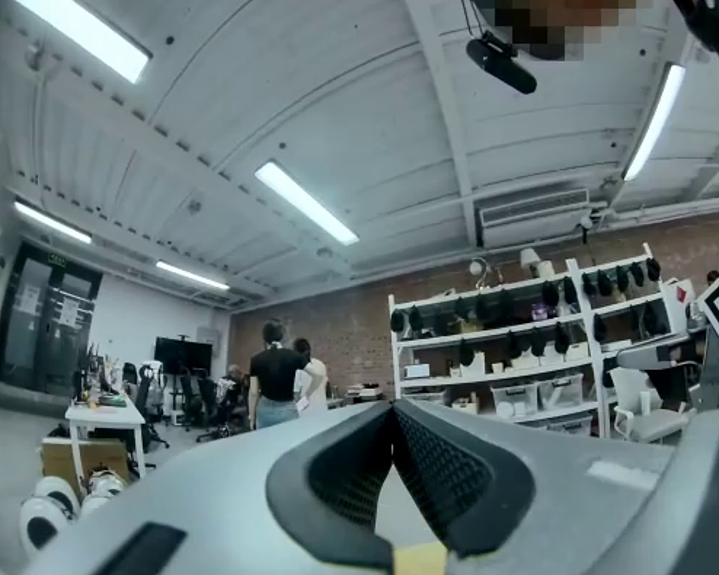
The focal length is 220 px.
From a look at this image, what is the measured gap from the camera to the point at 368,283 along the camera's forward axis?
3495 mm

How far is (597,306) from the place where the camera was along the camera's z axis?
1605mm

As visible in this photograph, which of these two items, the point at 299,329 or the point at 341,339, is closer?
the point at 341,339

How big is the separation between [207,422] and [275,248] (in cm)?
287.5

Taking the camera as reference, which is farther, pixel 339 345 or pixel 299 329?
pixel 299 329

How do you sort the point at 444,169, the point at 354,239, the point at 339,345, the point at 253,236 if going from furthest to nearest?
1. the point at 339,345
2. the point at 253,236
3. the point at 354,239
4. the point at 444,169

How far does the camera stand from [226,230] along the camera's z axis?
8.968 feet

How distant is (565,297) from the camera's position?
154.3 cm

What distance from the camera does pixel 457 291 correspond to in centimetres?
275.3

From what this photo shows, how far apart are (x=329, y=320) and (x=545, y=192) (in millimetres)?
3518

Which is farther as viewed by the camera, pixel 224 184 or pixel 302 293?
pixel 302 293

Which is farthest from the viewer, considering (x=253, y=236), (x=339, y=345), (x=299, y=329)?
(x=299, y=329)

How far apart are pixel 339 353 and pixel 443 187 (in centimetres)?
273.9

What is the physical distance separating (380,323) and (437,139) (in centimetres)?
244.5

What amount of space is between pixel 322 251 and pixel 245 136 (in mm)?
1372

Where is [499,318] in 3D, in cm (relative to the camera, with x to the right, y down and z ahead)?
(137.7, 30.7, 189.5)

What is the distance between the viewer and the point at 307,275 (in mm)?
4122

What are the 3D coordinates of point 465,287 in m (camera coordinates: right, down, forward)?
(1.400, -0.001, 2.720)

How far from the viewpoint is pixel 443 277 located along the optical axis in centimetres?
291.8

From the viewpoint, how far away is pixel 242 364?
177.17 inches

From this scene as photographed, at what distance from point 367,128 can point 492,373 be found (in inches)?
95.30

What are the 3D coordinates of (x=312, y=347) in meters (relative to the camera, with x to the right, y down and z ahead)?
(-0.815, 1.009, 3.697)

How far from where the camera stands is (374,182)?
2.061 m
